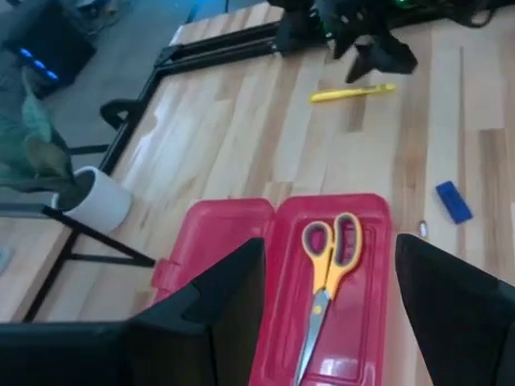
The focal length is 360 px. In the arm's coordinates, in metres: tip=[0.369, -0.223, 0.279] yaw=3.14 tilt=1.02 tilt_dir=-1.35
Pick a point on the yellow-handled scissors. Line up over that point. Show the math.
Yellow-handled scissors: pixel (326, 263)
Spot straight below the gripper: (416, 383)
Offset right in the picture ≈ -0.076 m
Offset up in the picture ≈ 0.126 m
Picture right, in the arm's axes = (cos(yaw), sin(yaw)) = (cos(3.14), sin(3.14)) = (-1.000, 0.002)
Picture up, in the arm's axes = (-sin(yaw), cos(yaw)) = (-0.002, -1.000)
Move = offset right × picture right + offset up × picture up = -0.076 × (-1.000, 0.002) + 0.126 × (-0.002, -1.000) = (0.076, -0.126) m
Goal = tip + move = (0.369, -0.223) + (0.076, -0.126) = (0.445, -0.349) m
Distance to move = √(0.076² + (-0.126)²) = 0.147 m
Already lined up (within 0.02 m)? 0.147 ≥ 0.02, so no
